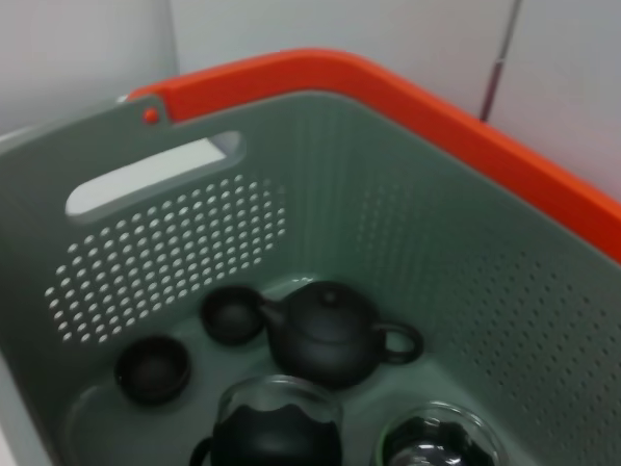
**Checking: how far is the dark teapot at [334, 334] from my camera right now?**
Close to 40.8 centimeters.

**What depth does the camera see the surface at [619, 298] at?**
31.0 centimeters, roughly.

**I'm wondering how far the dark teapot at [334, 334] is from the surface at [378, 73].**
Somewhere around 16.6 centimeters.

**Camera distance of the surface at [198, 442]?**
Looks like 40.0 centimeters.

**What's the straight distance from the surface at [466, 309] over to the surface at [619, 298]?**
About 10.4 centimeters.

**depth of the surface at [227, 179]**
Roughly 41.8 centimeters.

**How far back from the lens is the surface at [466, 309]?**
39.8 centimeters from the camera.

